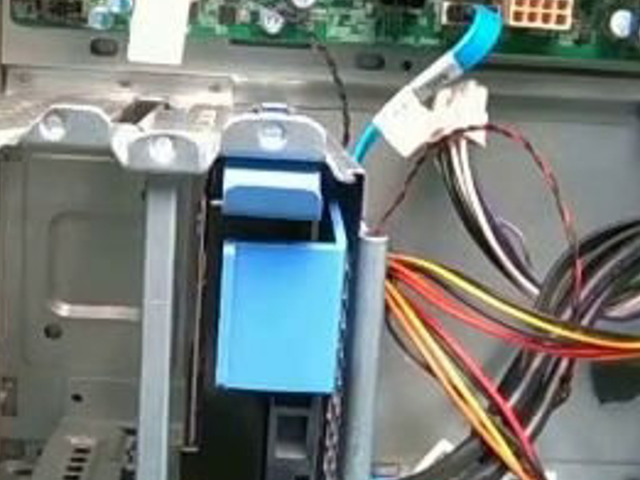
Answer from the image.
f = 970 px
Length of the straight line joining the point at (386, 116) and the point at (609, 1)?
1) 2.2 centimeters
2) 9.5 centimeters
3) 4.5 centimeters
Answer:
2
Work out how far the point at (297, 94) is from the camera's viewpoint.
1) 19.6 centimeters
2) 30.8 centimeters
Answer:
2
Give me the range from the camera to the point at (118, 258).
1) 52.4 centimeters
2) 31.9 centimeters
Answer:
2
